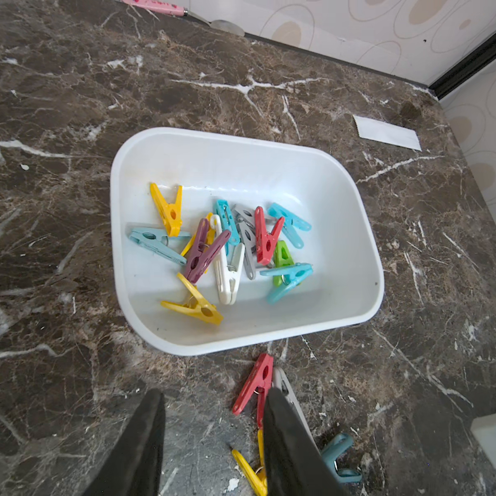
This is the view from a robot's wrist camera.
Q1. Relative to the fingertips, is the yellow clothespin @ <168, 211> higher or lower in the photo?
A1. higher

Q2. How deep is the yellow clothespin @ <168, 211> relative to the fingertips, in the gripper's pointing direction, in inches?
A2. 6.8 inches

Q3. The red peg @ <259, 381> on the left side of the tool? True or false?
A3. false

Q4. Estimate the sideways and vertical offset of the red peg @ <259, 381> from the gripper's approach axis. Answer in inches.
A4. right: 1.6 inches; down: 4.7 inches

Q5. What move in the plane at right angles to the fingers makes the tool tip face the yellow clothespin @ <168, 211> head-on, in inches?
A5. left: 1.5 inches; up: 0.1 inches

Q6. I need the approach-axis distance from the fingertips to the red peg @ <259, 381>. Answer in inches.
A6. 4.2 inches

